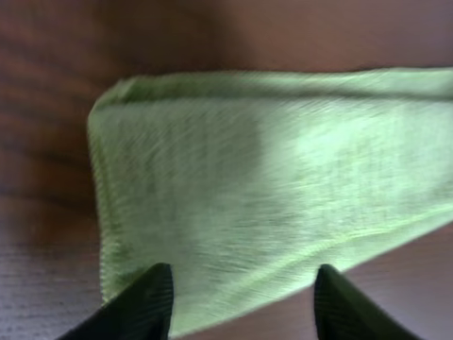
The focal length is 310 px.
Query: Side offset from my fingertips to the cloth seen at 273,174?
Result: Right by 0.7in.
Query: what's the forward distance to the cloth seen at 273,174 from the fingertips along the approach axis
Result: 3.0in.
